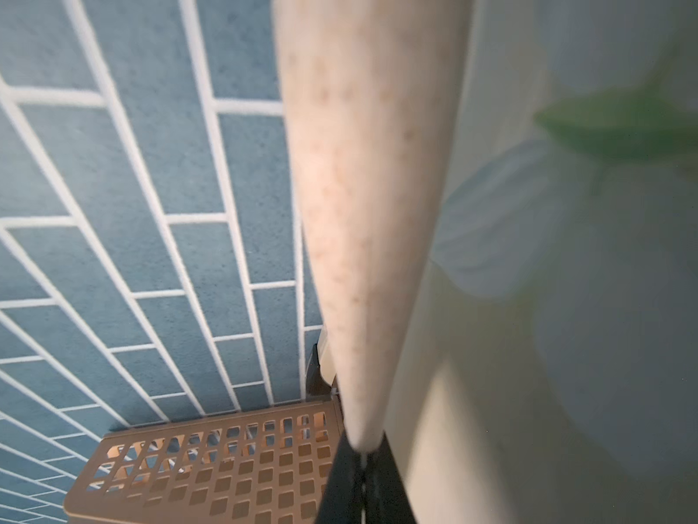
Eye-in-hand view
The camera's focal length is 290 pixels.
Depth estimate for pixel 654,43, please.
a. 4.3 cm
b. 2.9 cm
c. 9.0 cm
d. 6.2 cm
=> a. 4.3 cm
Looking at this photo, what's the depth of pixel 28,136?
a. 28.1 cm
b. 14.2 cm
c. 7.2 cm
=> b. 14.2 cm
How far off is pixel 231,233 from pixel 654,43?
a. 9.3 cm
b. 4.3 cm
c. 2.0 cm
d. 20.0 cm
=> d. 20.0 cm
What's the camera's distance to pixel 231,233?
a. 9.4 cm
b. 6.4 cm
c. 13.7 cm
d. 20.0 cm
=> d. 20.0 cm
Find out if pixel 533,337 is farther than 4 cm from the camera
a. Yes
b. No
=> a. Yes
